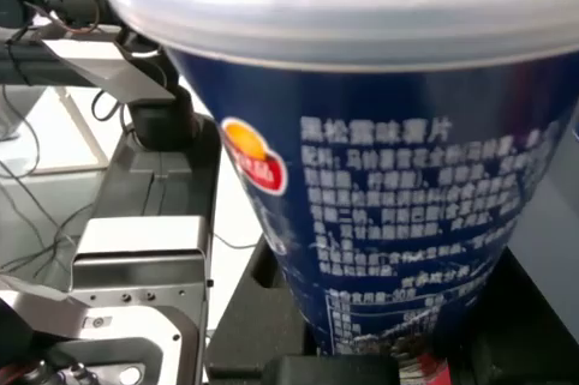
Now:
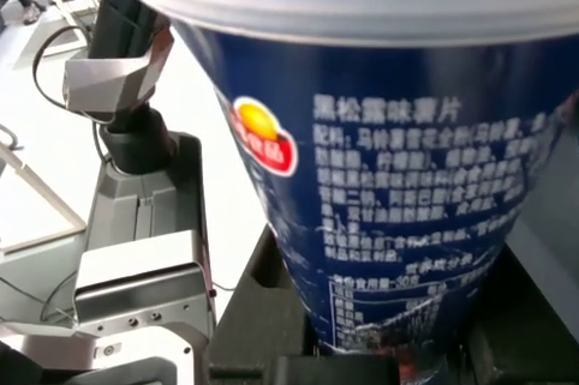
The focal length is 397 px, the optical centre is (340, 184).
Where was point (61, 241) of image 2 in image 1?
[84, 174]
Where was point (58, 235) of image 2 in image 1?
[82, 168]
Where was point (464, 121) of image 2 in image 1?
on the gripper
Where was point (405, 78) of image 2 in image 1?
on the gripper
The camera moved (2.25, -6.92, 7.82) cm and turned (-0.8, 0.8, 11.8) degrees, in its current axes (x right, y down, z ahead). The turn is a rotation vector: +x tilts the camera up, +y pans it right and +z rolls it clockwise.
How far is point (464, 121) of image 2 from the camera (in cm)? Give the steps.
Match in image 1: it moves with the camera, so can't triangulate
Depth by eye ~ 4.1 cm
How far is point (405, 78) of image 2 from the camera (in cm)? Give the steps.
Match in image 1: it moves with the camera, so can't triangulate
Depth by eye ~ 3.8 cm
